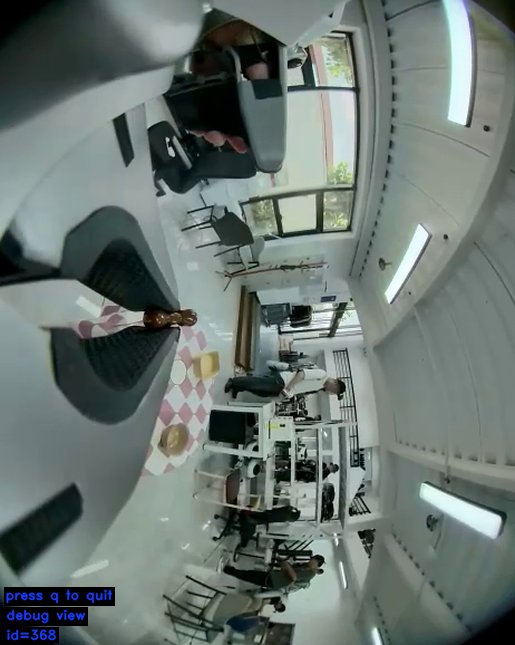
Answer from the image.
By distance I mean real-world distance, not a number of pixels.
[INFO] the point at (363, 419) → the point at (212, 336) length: 21.9 ft
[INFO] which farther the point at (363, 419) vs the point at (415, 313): The point at (363, 419)
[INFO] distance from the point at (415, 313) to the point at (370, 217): 6.4 ft
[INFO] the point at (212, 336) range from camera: 7.7 ft
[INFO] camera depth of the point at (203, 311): 7.1 ft
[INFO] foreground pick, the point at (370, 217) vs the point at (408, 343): The point at (408, 343)
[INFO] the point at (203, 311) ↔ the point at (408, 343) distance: 10.1 ft
